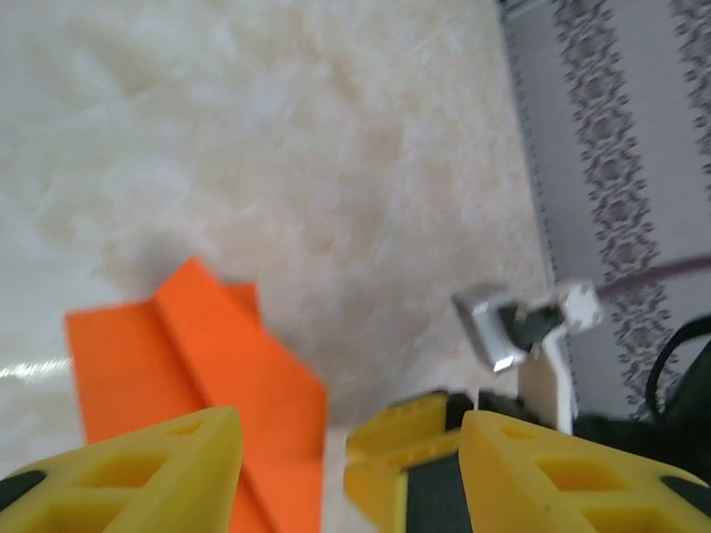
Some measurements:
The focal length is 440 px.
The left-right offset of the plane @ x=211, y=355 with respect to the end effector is 6.3cm to the left.
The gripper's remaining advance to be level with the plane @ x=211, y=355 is 9.1cm.
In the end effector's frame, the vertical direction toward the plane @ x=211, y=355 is down.
